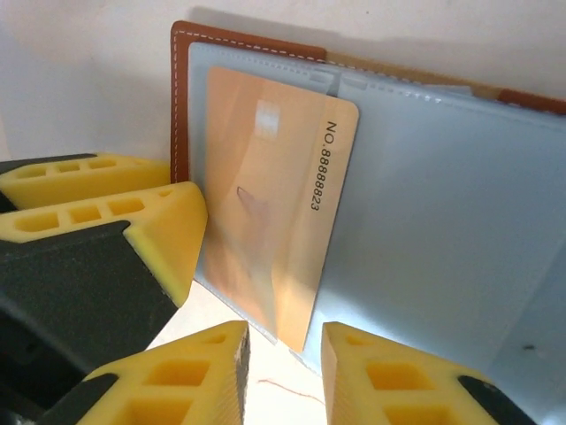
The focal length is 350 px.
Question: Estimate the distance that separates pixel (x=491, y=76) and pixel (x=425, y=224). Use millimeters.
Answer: Approx. 37 mm

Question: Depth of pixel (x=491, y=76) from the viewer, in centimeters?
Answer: Approx. 8.0 cm

